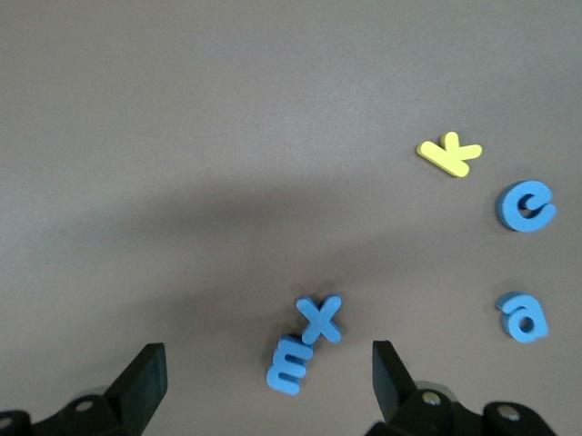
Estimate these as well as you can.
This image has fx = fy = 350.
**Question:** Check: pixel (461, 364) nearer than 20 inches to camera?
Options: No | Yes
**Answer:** Yes

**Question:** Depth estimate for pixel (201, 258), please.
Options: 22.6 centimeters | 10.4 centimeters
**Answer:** 22.6 centimeters

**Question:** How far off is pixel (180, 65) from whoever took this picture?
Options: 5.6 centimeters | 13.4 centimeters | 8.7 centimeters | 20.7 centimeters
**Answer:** 20.7 centimeters

